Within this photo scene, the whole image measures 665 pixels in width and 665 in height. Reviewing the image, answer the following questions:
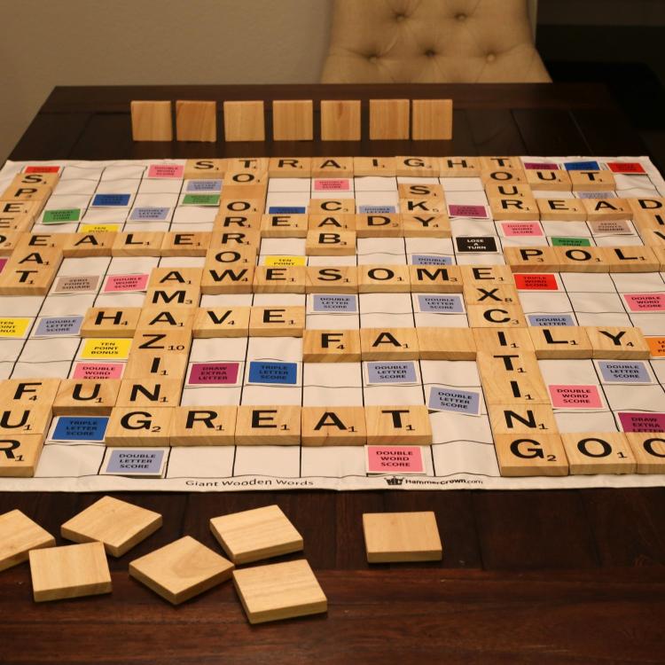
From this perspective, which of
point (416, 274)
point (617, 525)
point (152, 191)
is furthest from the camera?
point (152, 191)

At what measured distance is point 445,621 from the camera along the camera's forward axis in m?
1.06

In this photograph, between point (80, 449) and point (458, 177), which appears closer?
point (80, 449)

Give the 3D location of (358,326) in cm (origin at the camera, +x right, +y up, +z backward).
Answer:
(5, 1, -162)

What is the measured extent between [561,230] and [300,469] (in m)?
0.93

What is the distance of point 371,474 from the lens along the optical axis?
129 centimetres

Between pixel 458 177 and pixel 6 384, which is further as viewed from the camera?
pixel 458 177

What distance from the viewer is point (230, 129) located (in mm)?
2334

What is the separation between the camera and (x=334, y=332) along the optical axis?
1.57m

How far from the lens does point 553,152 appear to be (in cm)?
228

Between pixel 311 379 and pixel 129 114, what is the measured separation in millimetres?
1315

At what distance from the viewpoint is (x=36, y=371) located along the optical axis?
4.99 feet

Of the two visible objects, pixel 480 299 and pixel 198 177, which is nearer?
pixel 480 299

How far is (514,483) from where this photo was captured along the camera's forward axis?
1278 mm

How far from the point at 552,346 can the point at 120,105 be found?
60.7 inches

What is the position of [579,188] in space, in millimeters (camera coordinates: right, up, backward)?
(563, 329, -2094)

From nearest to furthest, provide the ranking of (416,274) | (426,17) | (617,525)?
1. (617,525)
2. (416,274)
3. (426,17)

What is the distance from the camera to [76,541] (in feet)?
3.92

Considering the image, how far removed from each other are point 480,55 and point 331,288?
1.98 m

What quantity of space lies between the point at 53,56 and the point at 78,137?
161 centimetres

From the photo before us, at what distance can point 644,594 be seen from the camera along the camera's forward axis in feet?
3.59

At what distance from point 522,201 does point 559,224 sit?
10 cm

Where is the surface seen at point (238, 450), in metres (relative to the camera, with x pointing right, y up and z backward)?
(-0.14, -0.17, -1.34)
